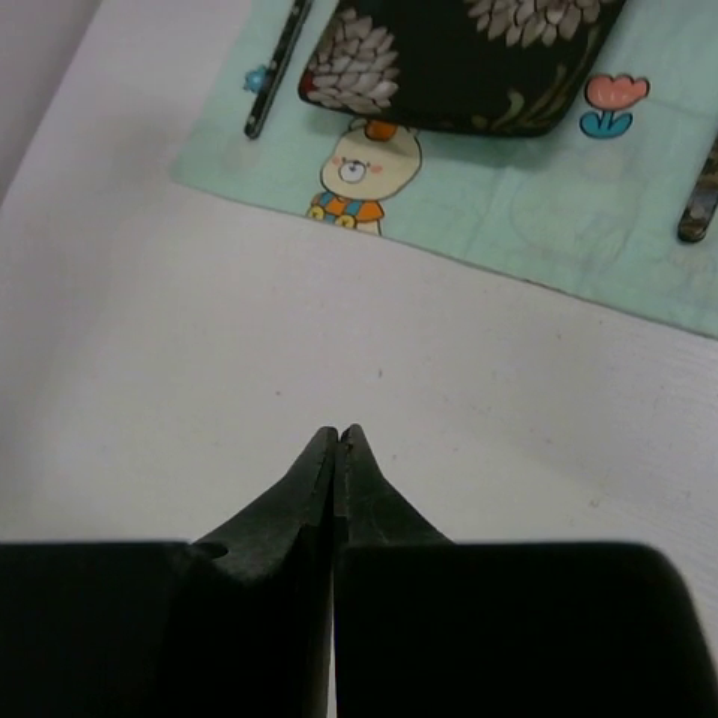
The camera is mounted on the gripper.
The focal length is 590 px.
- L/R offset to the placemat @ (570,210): right: 11.5 centimeters
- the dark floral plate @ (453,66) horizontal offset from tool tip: right: 6.3 centimeters
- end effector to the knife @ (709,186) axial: 15.5 centimeters
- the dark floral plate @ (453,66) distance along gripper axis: 28.8 centimeters
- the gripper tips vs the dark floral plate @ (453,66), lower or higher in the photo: lower
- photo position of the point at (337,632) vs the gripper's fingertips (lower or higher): lower
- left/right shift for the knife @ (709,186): right: 16.7 centimeters
